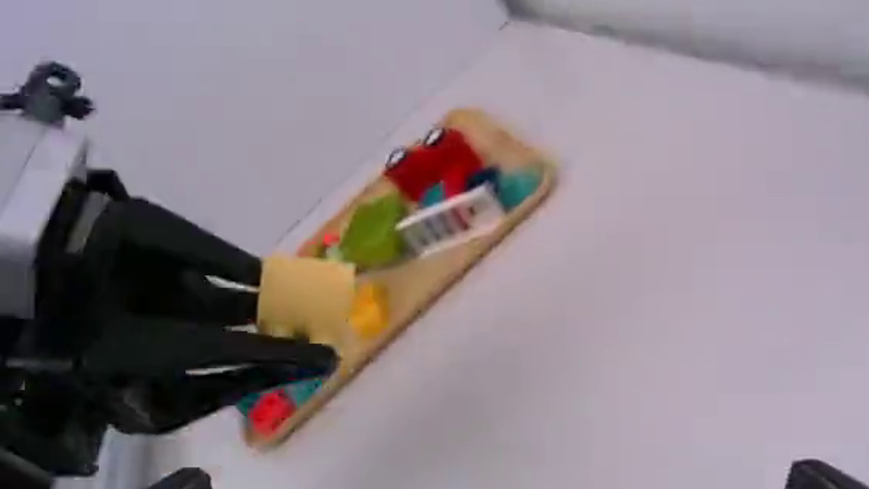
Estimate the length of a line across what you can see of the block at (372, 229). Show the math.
Real size ≈ 6.9 cm
Endpoints: (371, 267), (373, 200)
Size in pixels = √((373 − 371)² + (267 − 200)²) = 67 px
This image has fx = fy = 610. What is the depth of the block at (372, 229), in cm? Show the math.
Distance = focal length × real size / size in pixels = 610 × 6.9 / 67 = 62.8 cm
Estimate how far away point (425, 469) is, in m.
0.420
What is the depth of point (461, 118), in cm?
72.4
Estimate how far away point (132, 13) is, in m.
0.662
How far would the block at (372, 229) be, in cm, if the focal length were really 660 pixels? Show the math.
Distance = focal length × real size / size in pixels = 660 × 6.9 / 67 = 68.0 cm
